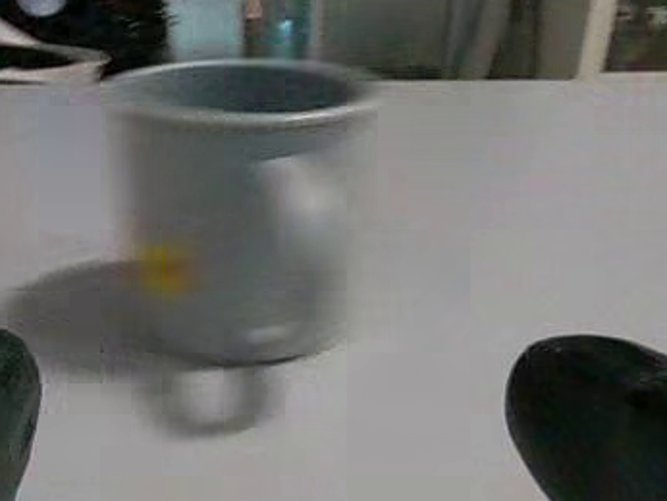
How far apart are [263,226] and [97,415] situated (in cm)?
7.1

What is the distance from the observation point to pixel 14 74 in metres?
0.715

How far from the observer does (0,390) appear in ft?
0.270

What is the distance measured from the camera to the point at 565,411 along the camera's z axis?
0.322 feet

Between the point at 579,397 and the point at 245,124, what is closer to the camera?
the point at 579,397

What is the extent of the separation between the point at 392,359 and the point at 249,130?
0.289 feet

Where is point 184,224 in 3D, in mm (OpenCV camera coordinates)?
(-43, -7, 221)

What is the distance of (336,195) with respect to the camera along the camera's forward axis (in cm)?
23.8

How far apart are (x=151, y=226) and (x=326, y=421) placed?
7.6 cm

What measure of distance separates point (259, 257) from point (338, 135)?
0.137 feet

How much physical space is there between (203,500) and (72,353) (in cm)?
8.1

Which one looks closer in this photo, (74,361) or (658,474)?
(658,474)

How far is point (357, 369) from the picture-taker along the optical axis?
24.5cm

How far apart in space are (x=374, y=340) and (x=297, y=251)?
5.1cm

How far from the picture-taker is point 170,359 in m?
0.240

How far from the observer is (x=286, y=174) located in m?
0.219

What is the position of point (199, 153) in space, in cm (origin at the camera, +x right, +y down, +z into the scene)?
(-3.7, -2.6, 21.2)

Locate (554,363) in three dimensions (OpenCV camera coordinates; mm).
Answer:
(27, 14, 101)

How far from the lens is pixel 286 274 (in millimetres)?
229

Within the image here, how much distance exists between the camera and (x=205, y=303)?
23.0 centimetres
